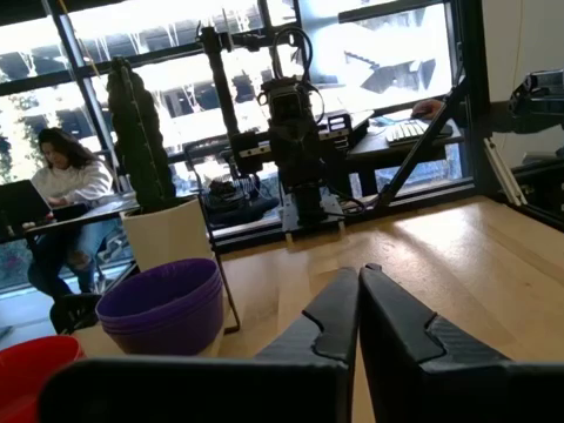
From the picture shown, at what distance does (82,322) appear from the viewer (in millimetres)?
616

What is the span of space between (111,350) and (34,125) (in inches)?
128.04

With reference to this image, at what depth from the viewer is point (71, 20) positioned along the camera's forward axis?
9.525 ft

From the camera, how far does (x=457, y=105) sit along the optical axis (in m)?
0.694

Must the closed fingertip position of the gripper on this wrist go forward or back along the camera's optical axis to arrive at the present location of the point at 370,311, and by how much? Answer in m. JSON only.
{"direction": "back", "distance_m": 0.027}

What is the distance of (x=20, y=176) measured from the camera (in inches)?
128.90

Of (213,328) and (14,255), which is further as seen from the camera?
(14,255)

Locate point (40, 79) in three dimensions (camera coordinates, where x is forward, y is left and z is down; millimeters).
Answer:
(3055, 1804, -995)

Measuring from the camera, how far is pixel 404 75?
3.065m

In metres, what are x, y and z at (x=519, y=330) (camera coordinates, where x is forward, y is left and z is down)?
(0.358, -0.241, 0.121)

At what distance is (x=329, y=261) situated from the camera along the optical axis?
2.097 ft

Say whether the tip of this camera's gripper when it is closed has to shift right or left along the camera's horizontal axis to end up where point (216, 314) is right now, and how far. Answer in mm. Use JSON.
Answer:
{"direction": "left", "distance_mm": 88}

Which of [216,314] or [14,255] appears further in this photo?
[14,255]

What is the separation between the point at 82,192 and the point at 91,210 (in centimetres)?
39.4

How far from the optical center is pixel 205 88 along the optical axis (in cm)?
313.7

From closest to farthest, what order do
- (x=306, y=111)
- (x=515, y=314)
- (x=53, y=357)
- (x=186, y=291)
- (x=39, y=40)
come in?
1. (x=53, y=357)
2. (x=515, y=314)
3. (x=186, y=291)
4. (x=306, y=111)
5. (x=39, y=40)

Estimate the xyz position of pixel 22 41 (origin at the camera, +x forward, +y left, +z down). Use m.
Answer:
(2.970, 1.871, -1.236)

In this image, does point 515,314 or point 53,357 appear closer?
point 53,357

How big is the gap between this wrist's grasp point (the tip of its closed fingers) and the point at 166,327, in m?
0.300

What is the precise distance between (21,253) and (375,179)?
3.227 metres

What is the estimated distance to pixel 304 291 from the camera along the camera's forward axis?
0.554 metres

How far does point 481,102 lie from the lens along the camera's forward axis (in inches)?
26.81

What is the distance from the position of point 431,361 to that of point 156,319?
1.122 feet

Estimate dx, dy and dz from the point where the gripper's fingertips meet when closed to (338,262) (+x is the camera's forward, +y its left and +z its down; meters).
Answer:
(0.517, -0.074, 0.065)

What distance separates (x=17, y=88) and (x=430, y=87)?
324.0 cm

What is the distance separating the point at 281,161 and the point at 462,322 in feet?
1.111

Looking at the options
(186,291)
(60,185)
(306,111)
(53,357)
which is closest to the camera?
(53,357)
